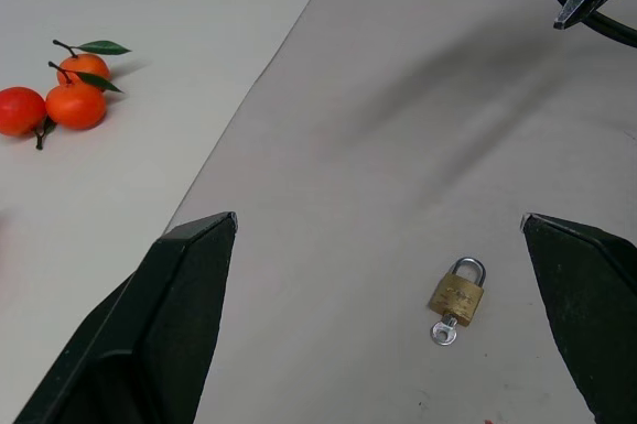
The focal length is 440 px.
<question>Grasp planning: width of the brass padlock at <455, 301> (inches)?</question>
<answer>0.9 in</answer>
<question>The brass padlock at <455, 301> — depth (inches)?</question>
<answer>9.3 in</answer>
